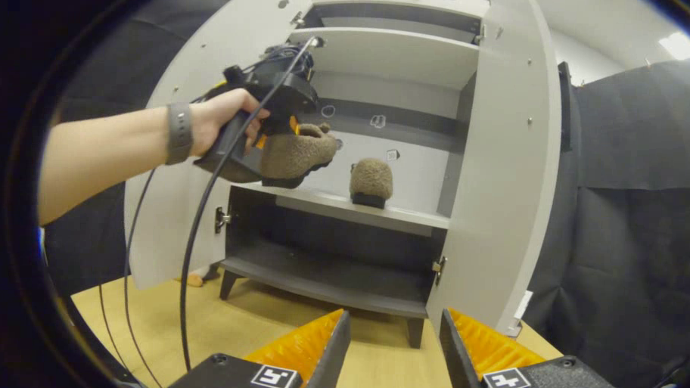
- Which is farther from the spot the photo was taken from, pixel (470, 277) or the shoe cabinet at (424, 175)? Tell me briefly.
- The farther one is the shoe cabinet at (424, 175).
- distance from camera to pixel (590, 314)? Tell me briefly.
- 51.7cm, roughly.
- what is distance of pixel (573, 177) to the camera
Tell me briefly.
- Its depth is about 75.4cm.
